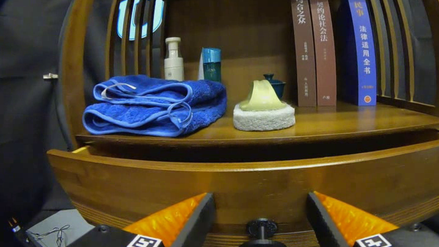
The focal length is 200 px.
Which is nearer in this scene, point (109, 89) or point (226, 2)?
point (109, 89)

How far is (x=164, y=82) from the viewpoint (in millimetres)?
328

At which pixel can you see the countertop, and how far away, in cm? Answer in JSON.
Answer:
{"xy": [355, 122], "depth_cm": 20.2}

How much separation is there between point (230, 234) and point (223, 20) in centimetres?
54.2

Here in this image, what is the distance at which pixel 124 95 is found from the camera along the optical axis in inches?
9.70

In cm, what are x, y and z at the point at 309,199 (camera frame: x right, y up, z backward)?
(6.1, -6.4, -12.3)

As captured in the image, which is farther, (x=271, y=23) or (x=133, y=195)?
(x=271, y=23)

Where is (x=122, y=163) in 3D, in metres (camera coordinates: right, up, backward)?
(-0.087, -0.040, -0.159)

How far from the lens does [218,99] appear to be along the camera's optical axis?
331 mm

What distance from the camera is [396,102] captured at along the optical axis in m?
0.257

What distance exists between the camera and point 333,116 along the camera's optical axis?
9.63 inches

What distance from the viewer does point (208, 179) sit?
140 mm

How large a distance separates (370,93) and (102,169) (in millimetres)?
424

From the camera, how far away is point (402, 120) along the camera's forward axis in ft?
0.583

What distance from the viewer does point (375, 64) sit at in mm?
270

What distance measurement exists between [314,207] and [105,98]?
0.905 ft

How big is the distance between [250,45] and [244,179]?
44.8 centimetres
